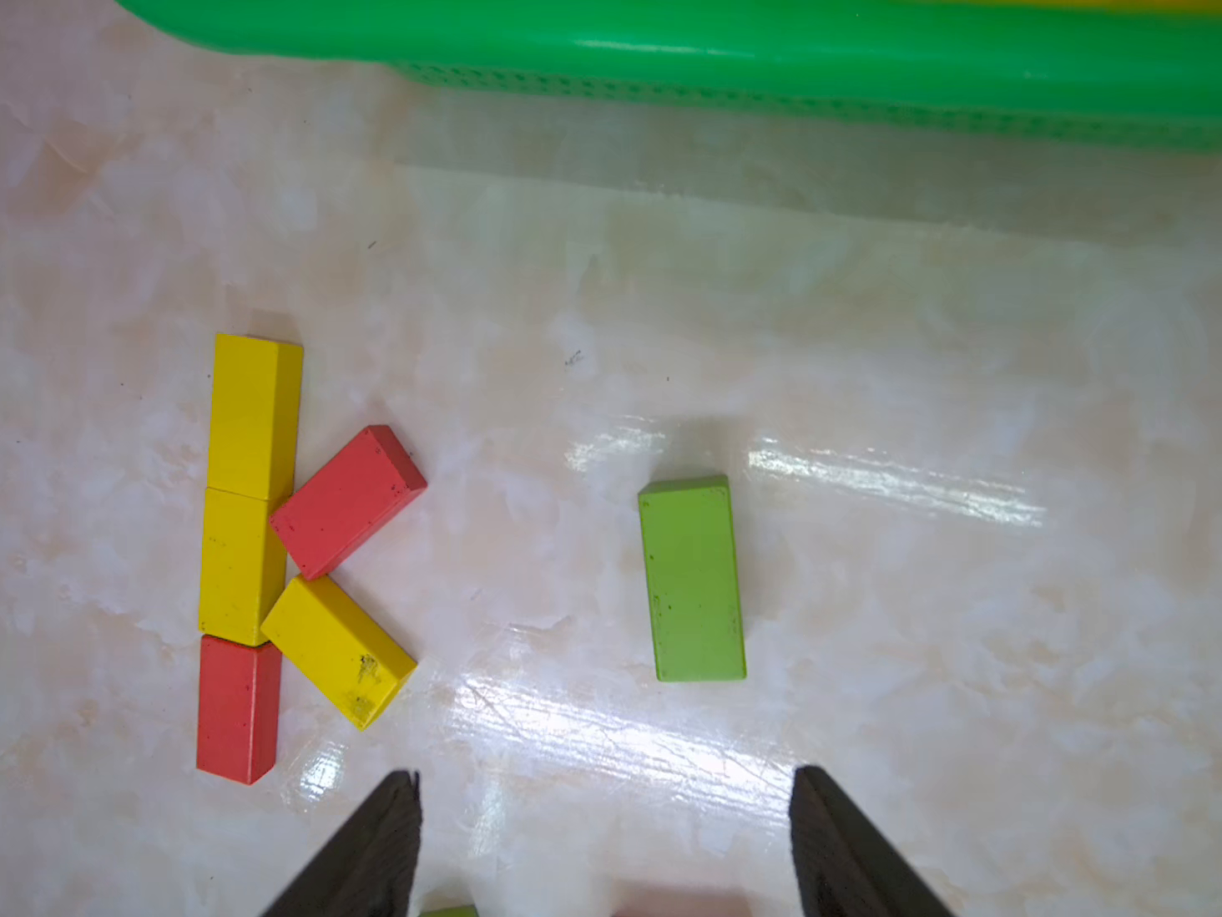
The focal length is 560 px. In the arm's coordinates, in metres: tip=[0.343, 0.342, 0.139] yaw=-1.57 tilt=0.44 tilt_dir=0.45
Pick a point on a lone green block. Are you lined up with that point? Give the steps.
Lone green block: at (694, 580)
Spot straight below the gripper: (658, 625)
Gap right in the image: about 0.011 m
Gap up in the image: about 0.015 m
Image right, in the arm's axes = (cos(yaw), sin(yaw)) = (cos(-1.57), sin(-1.57)) = (0.001, -1.000)
Image up, in the arm's axes = (-sin(yaw), cos(yaw)) = (1.000, 0.001)
Move = gap right * image right + gap up * image up = 0.011 * (0.001, -1.000) + 0.015 * (1.000, 0.001) = (0.015, -0.011) m
Goal = tip + move = (0.343, 0.342) + (0.015, -0.011) = (0.358, 0.331) m
Length of the move = sqrt(0.015^2 + (-0.011)^2) = 0.019 m
Lined up (within 0.02 m)? 0.019 < 0.02, so yes
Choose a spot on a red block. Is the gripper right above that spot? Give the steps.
Red block: at (236, 707)
Spot straight below the gripper: (658, 625)
Gap right in the image: about -0.188 m
Gap up in the image: about -0.053 m
Image right, in the arm's axes = (cos(yaw), sin(yaw)) = (cos(-1.57), sin(-1.57)) = (0.001, -1.000)
Image up, in the arm's axes = (-sin(yaw), cos(yaw)) = (1.000, 0.001)
Move = gap right * image right + gap up * image up = -0.188 * (0.001, -1.000) + (-0.053) * (1.000, 0.001) = (-0.053, 0.188) m
Goal = tip + move = (0.343, 0.342) + (-0.053, 0.188) = (0.290, 0.530) m
Length of the move = sqrt((-0.053)^2 + 0.188^2) = 0.195 m
Lined up (within 0.02 m)? 0.195 >= 0.02, so no
